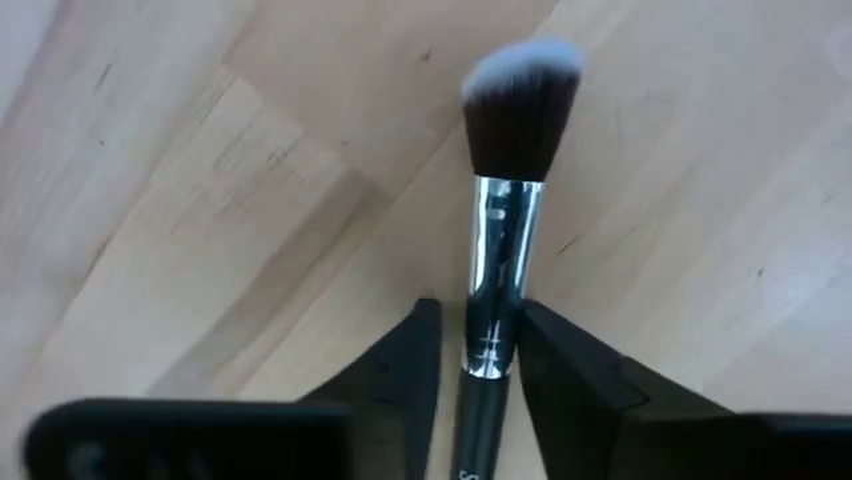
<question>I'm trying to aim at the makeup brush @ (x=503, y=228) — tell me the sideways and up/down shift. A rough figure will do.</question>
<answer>Centering the claw on the makeup brush @ (x=503, y=228) means moving it 0cm right and 3cm up.</answer>
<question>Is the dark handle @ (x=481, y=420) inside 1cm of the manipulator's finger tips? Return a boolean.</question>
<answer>False</answer>
